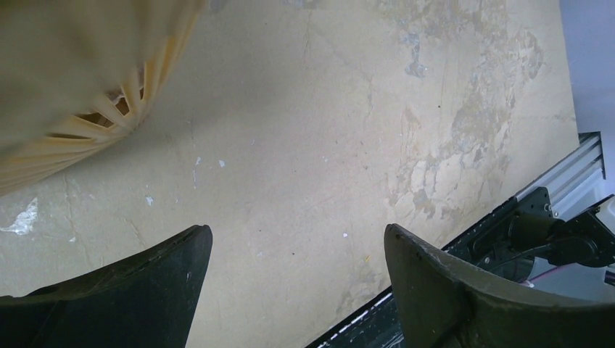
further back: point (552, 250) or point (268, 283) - point (552, 250)
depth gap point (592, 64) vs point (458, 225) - 9 centimeters
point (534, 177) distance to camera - 53 centimeters
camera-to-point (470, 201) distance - 46 centimeters
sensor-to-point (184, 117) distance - 28 centimeters
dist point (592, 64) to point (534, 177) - 23 centimeters
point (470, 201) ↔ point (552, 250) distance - 12 centimeters
